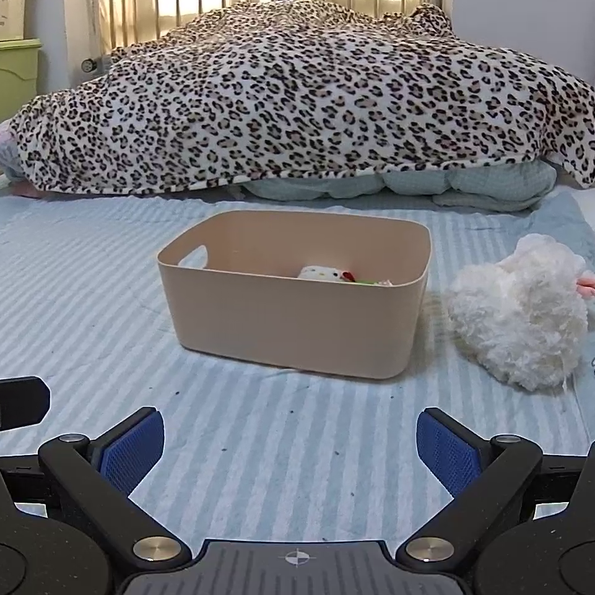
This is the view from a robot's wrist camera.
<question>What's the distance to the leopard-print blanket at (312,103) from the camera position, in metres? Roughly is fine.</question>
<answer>roughly 0.86 m</answer>
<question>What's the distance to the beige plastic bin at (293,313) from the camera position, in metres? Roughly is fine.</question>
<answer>roughly 0.45 m</answer>
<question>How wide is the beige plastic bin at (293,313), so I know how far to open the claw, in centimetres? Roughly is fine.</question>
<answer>roughly 27 cm</answer>
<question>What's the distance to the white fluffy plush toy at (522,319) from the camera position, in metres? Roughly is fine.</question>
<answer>roughly 0.43 m</answer>
